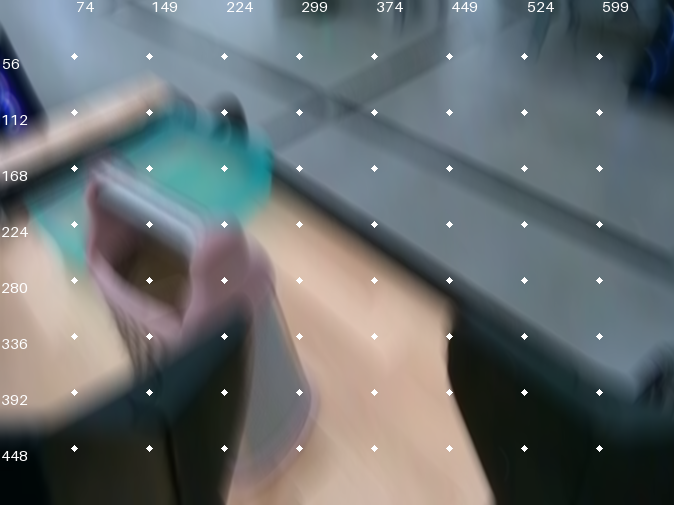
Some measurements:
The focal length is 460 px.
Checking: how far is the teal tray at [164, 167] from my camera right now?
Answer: 25.8 inches
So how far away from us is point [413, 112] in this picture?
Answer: 95.0 inches
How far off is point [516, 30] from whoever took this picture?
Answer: 122.7 inches
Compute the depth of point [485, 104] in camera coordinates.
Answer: 97.5 inches
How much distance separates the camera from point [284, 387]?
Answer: 13.7 inches
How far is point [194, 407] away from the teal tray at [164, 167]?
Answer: 25.7 inches
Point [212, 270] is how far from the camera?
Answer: 9.0 inches
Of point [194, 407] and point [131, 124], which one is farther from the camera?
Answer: point [131, 124]
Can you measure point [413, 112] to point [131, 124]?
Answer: 75.3 inches
